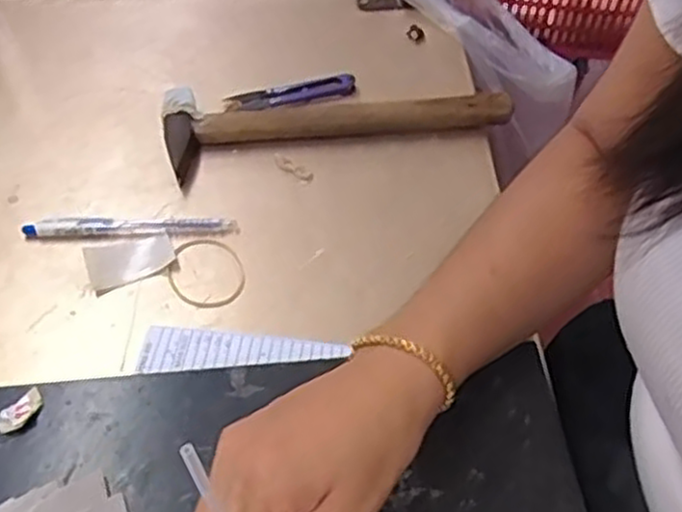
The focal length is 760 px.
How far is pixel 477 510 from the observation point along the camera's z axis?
1.206 ft

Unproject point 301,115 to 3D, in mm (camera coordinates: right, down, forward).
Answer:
(-29, -104, 559)

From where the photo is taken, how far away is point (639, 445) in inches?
14.70

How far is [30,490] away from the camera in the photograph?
1.199 feet

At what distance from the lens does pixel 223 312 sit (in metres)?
0.461

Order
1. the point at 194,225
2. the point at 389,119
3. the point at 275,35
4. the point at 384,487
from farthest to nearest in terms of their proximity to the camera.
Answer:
the point at 275,35, the point at 389,119, the point at 194,225, the point at 384,487

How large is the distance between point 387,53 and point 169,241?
0.258m

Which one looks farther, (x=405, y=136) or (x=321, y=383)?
(x=405, y=136)

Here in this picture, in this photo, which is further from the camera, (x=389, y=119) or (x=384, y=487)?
(x=389, y=119)

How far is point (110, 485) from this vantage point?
0.371 meters

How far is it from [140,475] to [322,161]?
0.834ft

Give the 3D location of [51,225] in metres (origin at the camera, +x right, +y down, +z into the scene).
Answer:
(-0.189, -0.020, 0.496)

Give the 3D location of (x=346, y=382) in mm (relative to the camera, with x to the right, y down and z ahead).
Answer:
(2, 54, 324)

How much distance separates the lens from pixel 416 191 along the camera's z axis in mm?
522

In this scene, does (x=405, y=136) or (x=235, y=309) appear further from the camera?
(x=405, y=136)

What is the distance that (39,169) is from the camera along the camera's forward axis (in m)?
0.539

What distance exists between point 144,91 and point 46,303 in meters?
0.201

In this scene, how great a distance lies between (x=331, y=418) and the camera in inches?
11.93

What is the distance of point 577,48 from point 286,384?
95.4 cm

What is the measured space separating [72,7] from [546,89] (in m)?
0.431

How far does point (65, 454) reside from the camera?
381mm

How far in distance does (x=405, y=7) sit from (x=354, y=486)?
18.73 inches

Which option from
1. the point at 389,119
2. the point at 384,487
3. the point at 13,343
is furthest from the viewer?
the point at 389,119
